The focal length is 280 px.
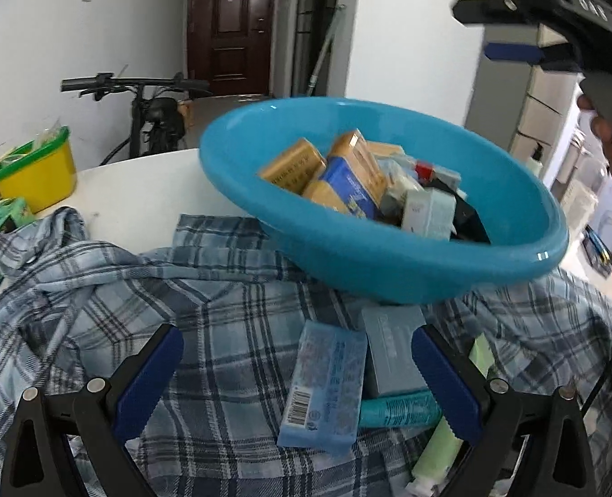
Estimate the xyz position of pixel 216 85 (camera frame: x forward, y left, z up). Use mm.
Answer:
(3257, 1244, 2294)

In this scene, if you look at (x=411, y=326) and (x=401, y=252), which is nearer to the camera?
(x=401, y=252)

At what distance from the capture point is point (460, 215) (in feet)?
0.726

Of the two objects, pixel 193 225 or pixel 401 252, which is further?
pixel 193 225

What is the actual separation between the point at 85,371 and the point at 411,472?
8.10 inches

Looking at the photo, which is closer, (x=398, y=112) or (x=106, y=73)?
(x=398, y=112)

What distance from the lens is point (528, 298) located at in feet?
0.736

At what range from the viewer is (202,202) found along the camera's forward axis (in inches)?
11.61

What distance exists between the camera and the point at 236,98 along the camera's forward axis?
3.454 m

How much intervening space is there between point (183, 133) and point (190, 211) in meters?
2.518

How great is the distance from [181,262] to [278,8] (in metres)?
3.935

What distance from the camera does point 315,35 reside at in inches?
76.51

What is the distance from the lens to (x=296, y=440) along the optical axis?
0.123 meters

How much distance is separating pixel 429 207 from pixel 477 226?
86mm

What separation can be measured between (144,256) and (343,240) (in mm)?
193

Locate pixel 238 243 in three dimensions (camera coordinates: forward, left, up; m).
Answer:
(0.250, 0.062, 0.005)

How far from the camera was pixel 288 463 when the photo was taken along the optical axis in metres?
0.121

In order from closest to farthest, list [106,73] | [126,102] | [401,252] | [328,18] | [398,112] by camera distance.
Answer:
[401,252], [398,112], [106,73], [126,102], [328,18]

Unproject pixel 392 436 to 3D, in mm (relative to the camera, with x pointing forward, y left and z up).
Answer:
(136, -54, -116)

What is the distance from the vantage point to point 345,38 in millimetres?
1203

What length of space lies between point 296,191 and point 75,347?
0.629ft

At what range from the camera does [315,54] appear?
204.7cm

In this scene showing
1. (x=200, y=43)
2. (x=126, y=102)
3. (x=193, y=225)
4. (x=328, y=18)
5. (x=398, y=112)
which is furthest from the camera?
(x=200, y=43)
